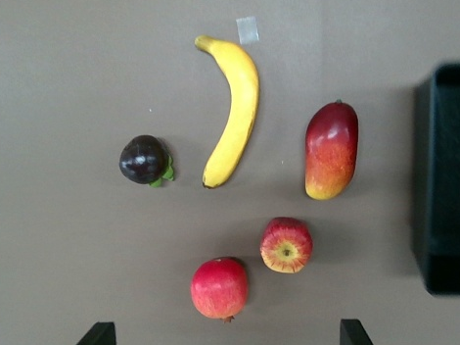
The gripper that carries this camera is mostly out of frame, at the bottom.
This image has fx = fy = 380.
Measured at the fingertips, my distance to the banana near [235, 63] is 35.6 cm.
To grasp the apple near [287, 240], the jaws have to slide right.
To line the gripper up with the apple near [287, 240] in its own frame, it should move 5.0 cm to the right and 3.1 cm down.
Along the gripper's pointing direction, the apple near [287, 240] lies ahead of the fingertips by 29.8 cm.
